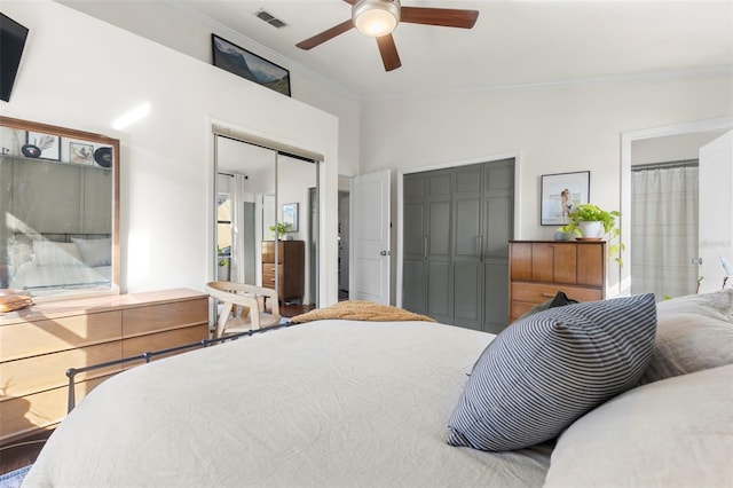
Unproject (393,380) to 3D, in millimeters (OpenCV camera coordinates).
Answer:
(77, 391, 971)

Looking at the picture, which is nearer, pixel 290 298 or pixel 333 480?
pixel 333 480

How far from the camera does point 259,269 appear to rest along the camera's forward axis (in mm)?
3361

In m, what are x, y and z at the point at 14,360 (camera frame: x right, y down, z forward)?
(-1.78, 0.59, 1.72)

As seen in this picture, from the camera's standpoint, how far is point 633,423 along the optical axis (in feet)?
1.61

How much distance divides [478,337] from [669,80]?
11.4 feet

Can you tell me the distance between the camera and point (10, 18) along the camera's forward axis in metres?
1.98

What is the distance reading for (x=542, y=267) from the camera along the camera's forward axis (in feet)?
10.6

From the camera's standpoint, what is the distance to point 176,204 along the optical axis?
2746mm

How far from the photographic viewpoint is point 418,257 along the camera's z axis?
15.5 feet

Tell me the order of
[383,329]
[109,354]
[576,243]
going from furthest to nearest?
[576,243], [109,354], [383,329]

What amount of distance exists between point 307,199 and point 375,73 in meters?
1.80

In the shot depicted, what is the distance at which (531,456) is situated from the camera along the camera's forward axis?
672 millimetres

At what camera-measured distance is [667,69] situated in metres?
3.13

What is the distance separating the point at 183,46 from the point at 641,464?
13.4 ft

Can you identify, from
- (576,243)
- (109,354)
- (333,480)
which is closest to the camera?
(333,480)

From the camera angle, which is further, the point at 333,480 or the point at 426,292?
the point at 426,292

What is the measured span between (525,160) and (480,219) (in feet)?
2.68

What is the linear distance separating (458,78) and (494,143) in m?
0.87

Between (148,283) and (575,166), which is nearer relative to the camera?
(148,283)

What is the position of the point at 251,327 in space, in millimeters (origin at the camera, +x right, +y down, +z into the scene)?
(-869, 627, 2568)

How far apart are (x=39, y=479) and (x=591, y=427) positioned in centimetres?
112

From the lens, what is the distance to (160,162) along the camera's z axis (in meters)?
2.65
